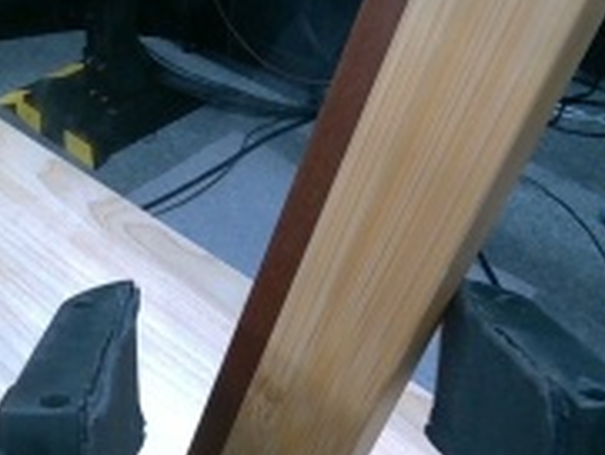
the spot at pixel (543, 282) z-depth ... 139.0 centimetres
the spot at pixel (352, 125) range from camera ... 9.4 centimetres
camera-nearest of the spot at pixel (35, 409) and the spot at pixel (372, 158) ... the spot at pixel (35, 409)
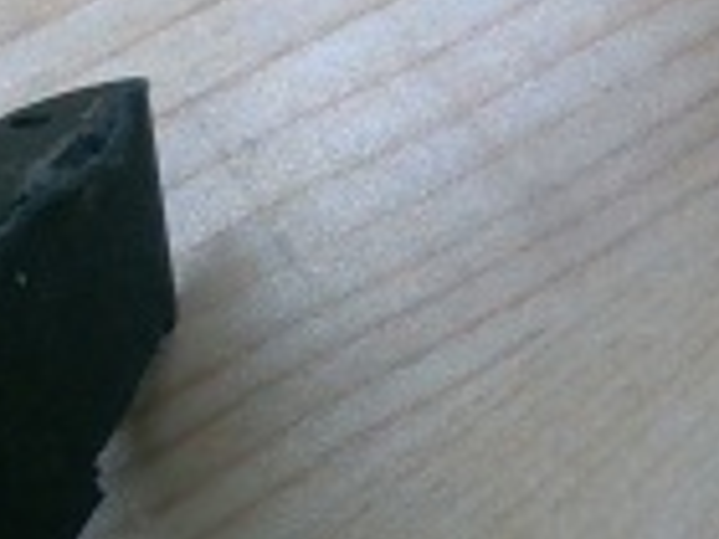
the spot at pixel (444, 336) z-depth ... 10.1 centimetres
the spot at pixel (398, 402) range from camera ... 9.9 centimetres
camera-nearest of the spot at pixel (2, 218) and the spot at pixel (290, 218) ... the spot at pixel (2, 218)
